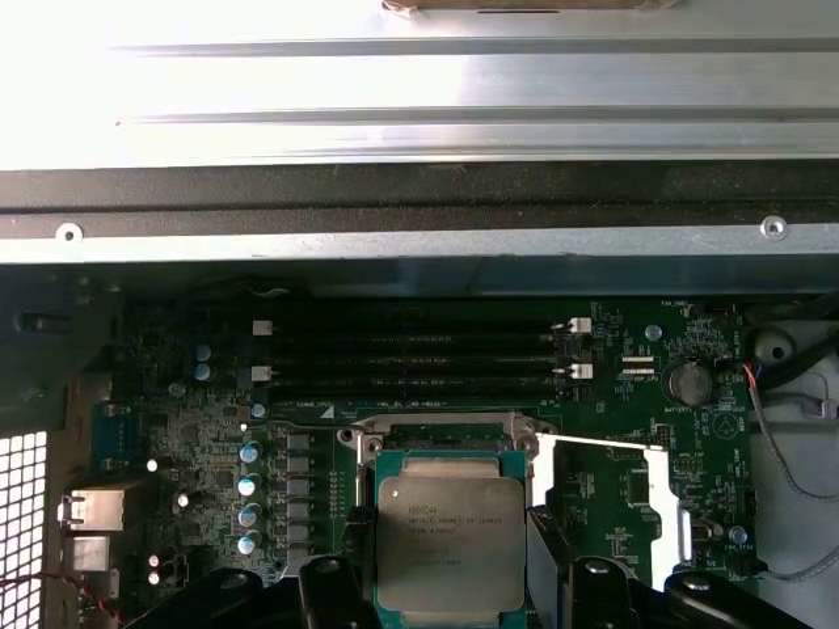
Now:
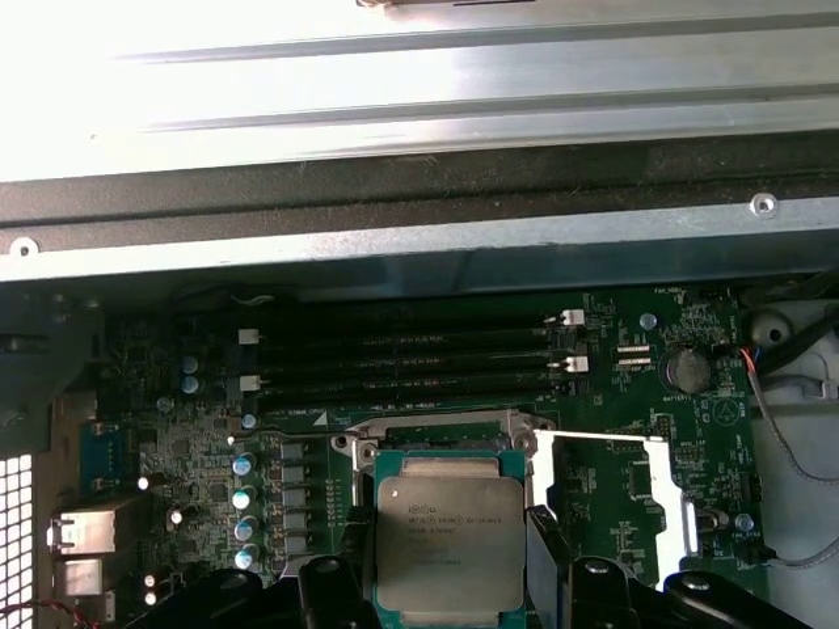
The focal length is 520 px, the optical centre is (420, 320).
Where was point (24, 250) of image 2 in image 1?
[69, 235]
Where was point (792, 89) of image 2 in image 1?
[807, 112]
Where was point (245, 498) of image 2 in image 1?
[251, 485]
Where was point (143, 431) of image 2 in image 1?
[154, 415]
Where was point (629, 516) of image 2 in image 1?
[625, 523]
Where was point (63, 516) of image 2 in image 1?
[74, 493]
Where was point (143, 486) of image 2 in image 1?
[152, 469]
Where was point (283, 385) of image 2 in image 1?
[293, 377]
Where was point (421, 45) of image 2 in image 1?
[444, 50]
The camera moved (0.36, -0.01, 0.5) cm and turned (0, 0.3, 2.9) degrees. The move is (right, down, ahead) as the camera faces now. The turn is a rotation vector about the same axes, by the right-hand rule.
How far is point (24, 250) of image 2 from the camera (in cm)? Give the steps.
Same point in image 1: (69, 235)
Lens distortion: small
Without the rotation = (69, 235) rotated by (0, -0.3, -2.9) degrees = (61, 253)
Parallax in x = 61 − 24 = 37 px
Pixels from centre = 61 − 420 = -359 px
Depth = (focal length × move right − pixels from centre × move ahead) / parallax = (520 × 0.36 − (-359) × 0.5) / 37 = (187.2 − (-179.5)) / 37 = 366.7 / 37 = 9.9 cm
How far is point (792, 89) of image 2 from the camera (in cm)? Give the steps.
Same point in image 1: (807, 112)
Lens distortion: small
Without the rotation = (807, 112) rotated by (0, -0.3, -2.9) degrees = (792, 94)
Parallax in y = 94 − 89 = 5 px, too small to triangulate
Depth by eye ≈ 27.4 cm
